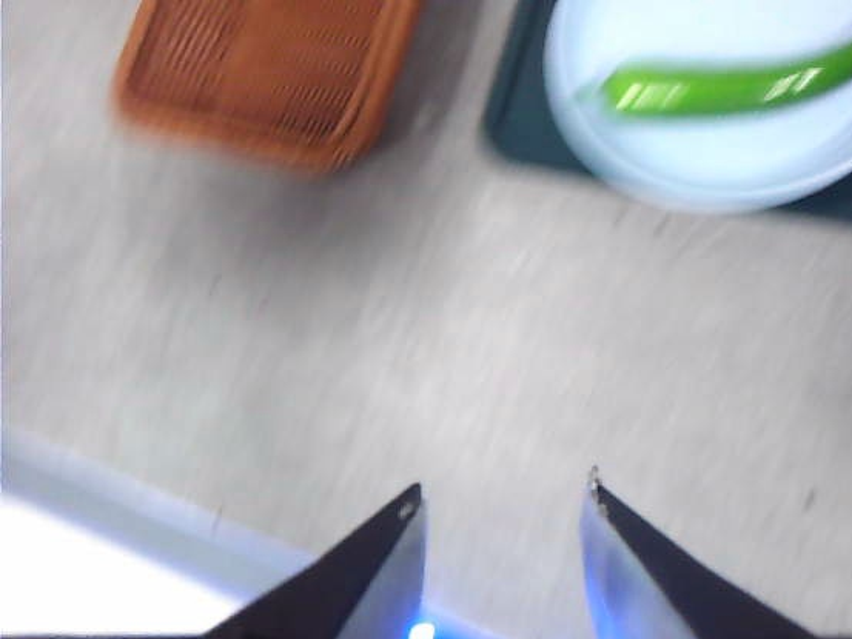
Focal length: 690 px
1. Which edge of the pepper at (641, 91), left or right as the camera sees it, should a person grab to hold it at the end nearest the gripper?
left
2. Say someone nudges the brown wicker basket at (285, 83) straight toward the middle of the picture. Would it slide left or right?
right
